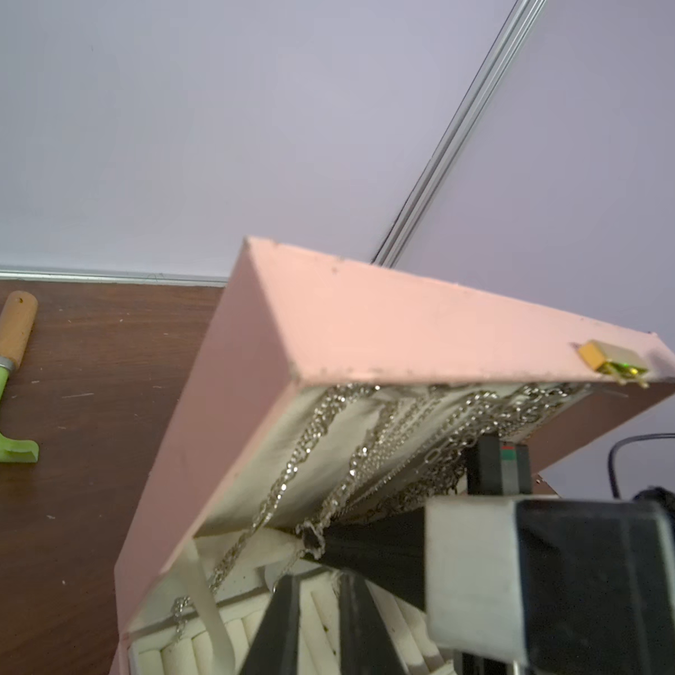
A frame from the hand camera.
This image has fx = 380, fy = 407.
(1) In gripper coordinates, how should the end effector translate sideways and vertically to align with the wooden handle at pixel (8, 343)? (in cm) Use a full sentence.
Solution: Move the gripper 25.2 centimetres to the left and 4.1 centimetres down.
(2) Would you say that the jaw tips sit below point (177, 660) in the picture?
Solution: No.
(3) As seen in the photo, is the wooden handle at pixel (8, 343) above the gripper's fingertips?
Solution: Yes.
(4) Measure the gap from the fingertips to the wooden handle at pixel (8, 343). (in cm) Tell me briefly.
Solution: It's 33.7 centimetres.
